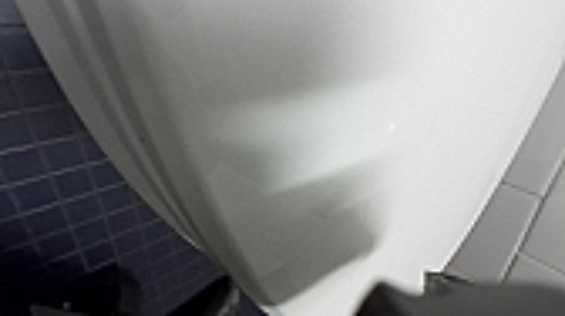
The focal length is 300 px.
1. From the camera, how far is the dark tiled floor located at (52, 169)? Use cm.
~47.2 centimeters
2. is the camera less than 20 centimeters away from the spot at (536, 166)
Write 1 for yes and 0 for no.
0
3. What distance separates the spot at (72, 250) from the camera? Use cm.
~53.5 centimeters
